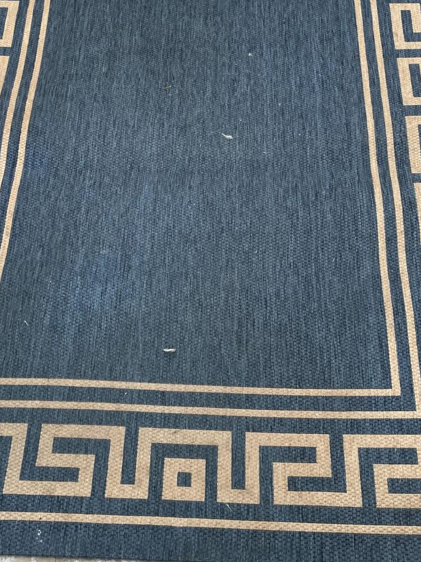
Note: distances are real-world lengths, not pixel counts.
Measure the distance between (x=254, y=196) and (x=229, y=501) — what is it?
744 millimetres

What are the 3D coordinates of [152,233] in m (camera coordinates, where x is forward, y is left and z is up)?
(1.97, 0.15, 0.12)

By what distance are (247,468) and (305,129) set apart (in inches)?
35.5

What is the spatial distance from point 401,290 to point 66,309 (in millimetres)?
799

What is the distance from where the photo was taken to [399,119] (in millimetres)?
2148

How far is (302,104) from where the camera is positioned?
2164mm

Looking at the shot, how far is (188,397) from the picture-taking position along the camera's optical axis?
1814 mm

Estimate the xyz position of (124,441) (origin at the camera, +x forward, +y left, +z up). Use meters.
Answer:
(1.77, 0.19, -0.35)

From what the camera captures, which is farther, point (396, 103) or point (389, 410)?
point (396, 103)

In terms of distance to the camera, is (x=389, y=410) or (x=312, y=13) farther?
(x=312, y=13)

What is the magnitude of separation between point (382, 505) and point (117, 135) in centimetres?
111

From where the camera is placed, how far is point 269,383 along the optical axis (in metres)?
1.83

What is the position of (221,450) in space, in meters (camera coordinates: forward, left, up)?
(1.77, -0.02, -0.36)

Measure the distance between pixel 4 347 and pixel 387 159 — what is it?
108 centimetres

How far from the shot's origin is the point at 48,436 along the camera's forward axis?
177cm

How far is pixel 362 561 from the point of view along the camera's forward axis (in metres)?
1.69

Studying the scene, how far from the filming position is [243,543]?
1697 mm

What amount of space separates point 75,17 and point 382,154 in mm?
983

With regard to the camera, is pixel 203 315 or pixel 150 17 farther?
pixel 150 17

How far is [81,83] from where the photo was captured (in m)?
2.18

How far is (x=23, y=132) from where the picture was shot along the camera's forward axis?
210 centimetres
